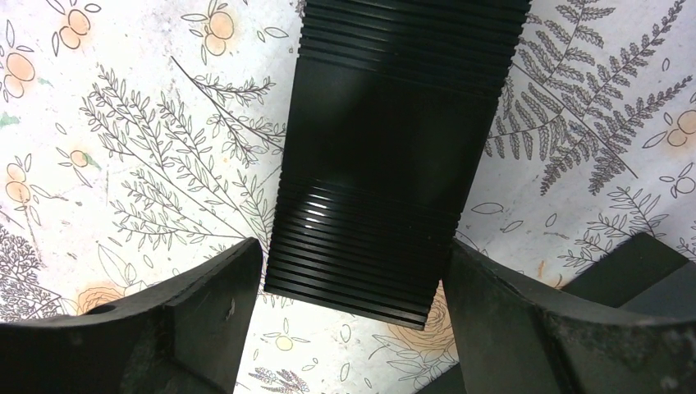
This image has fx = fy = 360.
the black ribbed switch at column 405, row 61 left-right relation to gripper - Right
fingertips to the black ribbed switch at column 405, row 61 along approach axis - 0.02 m
